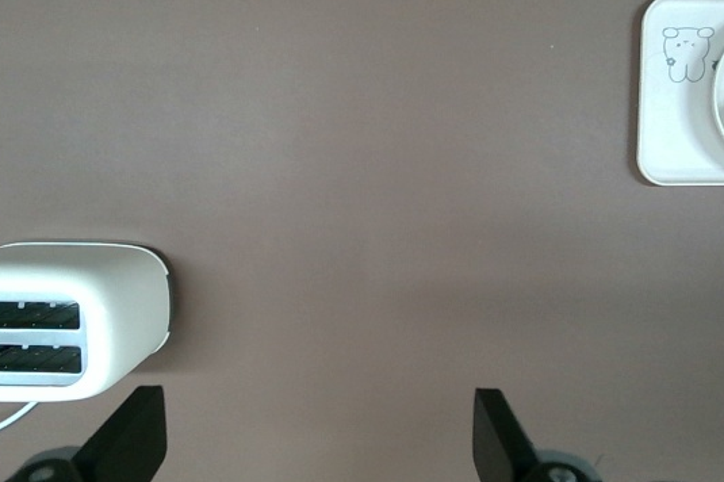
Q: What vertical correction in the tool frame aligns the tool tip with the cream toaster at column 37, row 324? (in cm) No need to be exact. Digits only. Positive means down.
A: 7
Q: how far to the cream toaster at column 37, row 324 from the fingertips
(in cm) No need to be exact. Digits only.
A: 45
